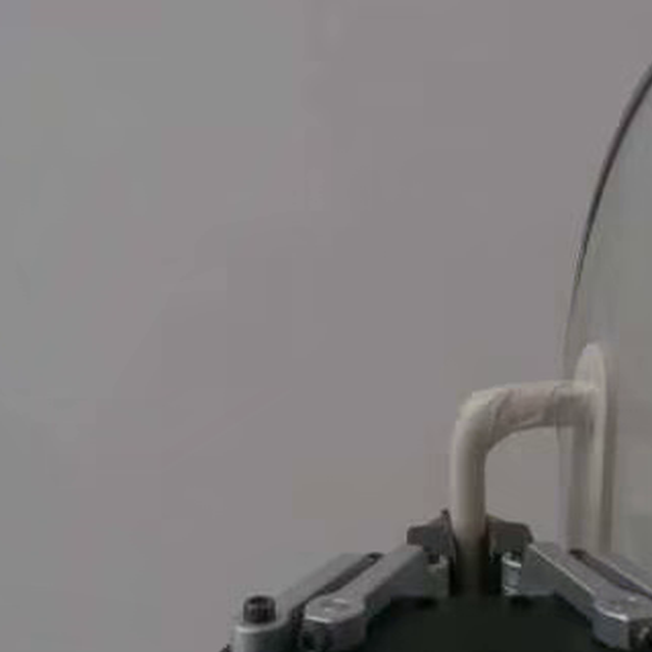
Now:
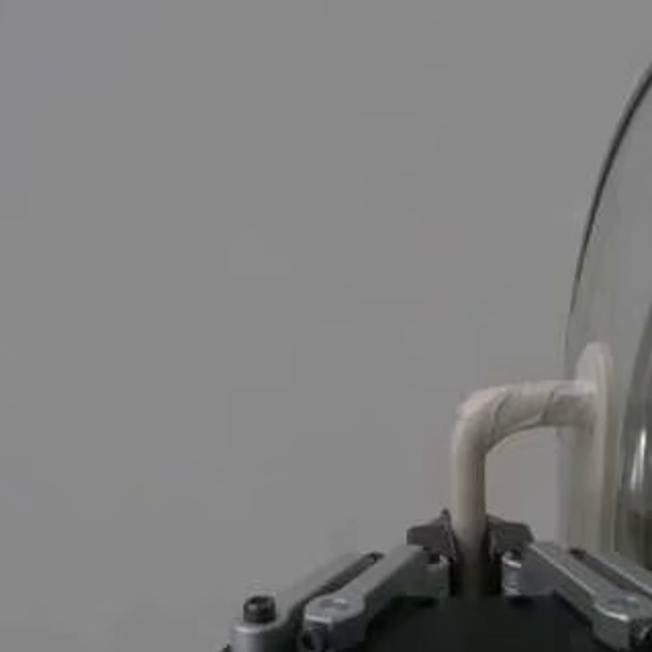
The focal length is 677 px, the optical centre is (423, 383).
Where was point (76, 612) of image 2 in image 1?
[335, 128]
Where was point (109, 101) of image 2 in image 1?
out of view
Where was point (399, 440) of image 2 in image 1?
out of view
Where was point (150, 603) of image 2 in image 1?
[396, 114]
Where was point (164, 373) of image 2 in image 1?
out of view
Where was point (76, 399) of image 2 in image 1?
out of view
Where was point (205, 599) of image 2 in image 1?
[444, 104]
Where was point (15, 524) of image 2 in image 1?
[277, 61]
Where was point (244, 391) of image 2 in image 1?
out of view
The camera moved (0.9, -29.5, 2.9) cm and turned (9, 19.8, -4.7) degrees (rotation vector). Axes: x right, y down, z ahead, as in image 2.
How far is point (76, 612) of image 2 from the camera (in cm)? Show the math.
Match in image 1: (335, 128)
Lens distortion: small
With the camera's turn undone = (335, 128) rotated by (-9, -19.8, 4.7) degrees = (105, 208)
Shift in y = 208 - 612 = -404 px
Pixels from centre = 208 - 383 = -175 px
Depth = (focal length * move down - pixels from centre * move ahead) / shift = (677 * (-29.5) - (-175) * 2.9) / (-404) = (-19971.5 - (-507.5)) / (-404) = -19464 / (-404) = 48.2 cm
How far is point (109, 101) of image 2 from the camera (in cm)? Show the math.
Match in image 1: out of view, so can't triangulate
Estimated depth ~ 54.4 cm
